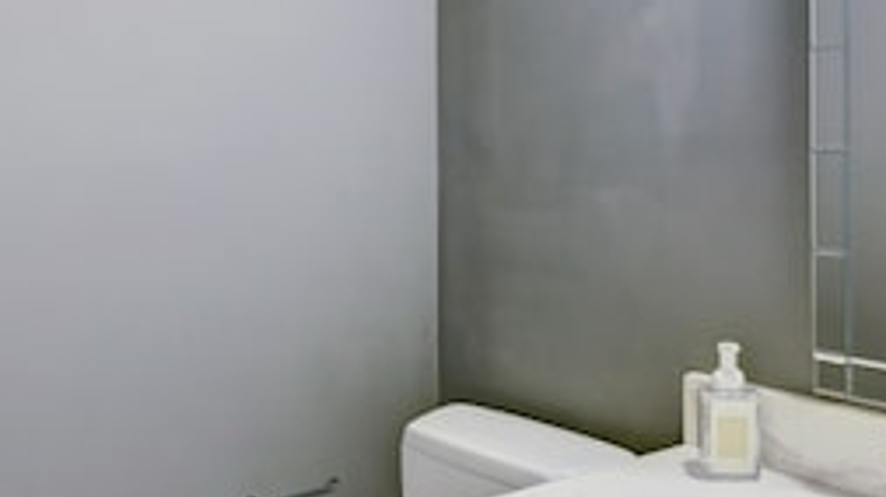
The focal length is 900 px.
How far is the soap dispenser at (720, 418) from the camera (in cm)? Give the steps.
Endpoints: (725, 340), (725, 479)
Real span ≈ 19.2 cm
Span in pixels = 479 - 340 = 139 px
Distance = focal length * real span / span in pixels = 900 * 19.2 / 139 = 124.3 cm
